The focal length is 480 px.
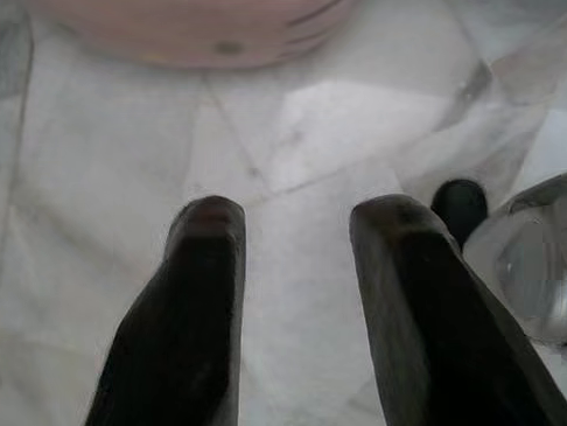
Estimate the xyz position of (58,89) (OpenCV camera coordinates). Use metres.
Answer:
(-0.321, -0.177, 0.659)

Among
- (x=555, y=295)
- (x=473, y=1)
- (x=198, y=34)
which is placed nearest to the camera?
(x=555, y=295)

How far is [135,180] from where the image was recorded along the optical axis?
0.654m

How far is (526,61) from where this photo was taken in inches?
23.21

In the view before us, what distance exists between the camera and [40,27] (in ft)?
2.155

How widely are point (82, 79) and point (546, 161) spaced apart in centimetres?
62.6

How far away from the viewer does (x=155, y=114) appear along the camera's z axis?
645mm

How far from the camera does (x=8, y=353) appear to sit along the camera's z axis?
0.702 meters

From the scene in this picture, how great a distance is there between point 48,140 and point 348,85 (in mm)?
430

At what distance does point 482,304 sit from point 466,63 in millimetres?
603

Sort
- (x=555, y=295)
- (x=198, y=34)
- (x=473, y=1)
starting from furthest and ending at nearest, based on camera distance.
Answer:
(x=473, y=1), (x=198, y=34), (x=555, y=295)

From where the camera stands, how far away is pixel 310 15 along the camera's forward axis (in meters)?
0.443

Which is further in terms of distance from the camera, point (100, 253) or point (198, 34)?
point (100, 253)

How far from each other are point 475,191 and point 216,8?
0.383m

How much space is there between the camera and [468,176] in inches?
23.87

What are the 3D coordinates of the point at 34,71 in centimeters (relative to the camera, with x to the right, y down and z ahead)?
(-36.0, -20.4, 66.3)

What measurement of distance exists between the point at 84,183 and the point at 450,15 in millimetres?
540

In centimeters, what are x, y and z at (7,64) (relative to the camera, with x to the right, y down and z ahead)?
(-40.4, -21.7, 66.8)

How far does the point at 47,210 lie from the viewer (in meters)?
0.673

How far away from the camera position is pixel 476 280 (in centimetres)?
7.1

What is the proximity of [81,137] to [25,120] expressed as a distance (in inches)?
3.63

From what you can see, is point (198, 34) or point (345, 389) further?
point (345, 389)
